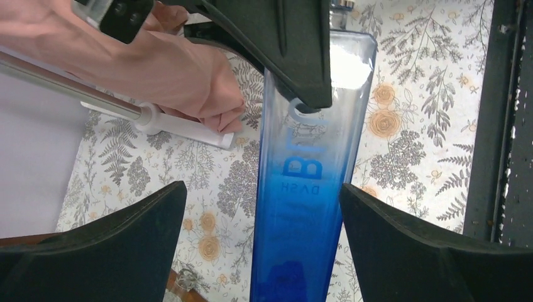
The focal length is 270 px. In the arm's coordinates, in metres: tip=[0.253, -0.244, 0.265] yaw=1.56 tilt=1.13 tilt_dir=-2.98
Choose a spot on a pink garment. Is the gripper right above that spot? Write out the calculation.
Pink garment: pixel (171, 72)
Going straight down, the gripper lands at: (278, 191)
Error right in the image ≈ -0.137 m
Error up in the image ≈ 0.137 m
Image right, in the arm's axes = (cos(yaw), sin(yaw)) = (cos(1.56), sin(1.56)) = (0.011, 1.000)
Image up, in the arm's axes = (-sin(yaw), cos(yaw)) = (-1.000, 0.011)
Move = error right × image right + error up × image up = -0.137 × (0.011, 1.000) + 0.137 × (-1.000, 0.011) = (-0.139, -0.135) m
New position = tip + move = (0.253, -0.244) + (-0.139, -0.135) = (0.114, -0.379) m
Distance to move = √((-0.139)² + (-0.135)²) = 0.194 m
Lined up (within 0.02 m)? 0.194 ≥ 0.02, so no
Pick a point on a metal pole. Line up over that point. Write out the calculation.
Metal pole: pixel (16, 67)
Going straight down, the gripper lands at: (278, 191)
Error right in the image ≈ -0.308 m
Error up in the image ≈ 0.147 m
Image right, in the arm's axes = (cos(yaw), sin(yaw)) = (cos(1.56), sin(1.56)) = (0.011, 1.000)
Image up, in the arm's axes = (-sin(yaw), cos(yaw)) = (-1.000, 0.011)
Move = error right × image right + error up × image up = -0.308 × (0.011, 1.000) + 0.147 × (-1.000, 0.011) = (-0.150, -0.306) m
New position = tip + move = (0.253, -0.244) + (-0.150, -0.306) = (0.103, -0.550) m
Distance to move = √((-0.150)² + (-0.306)²) = 0.341 m
Lined up to begin with (within 0.02 m)? 0.341 ≥ 0.02, so no
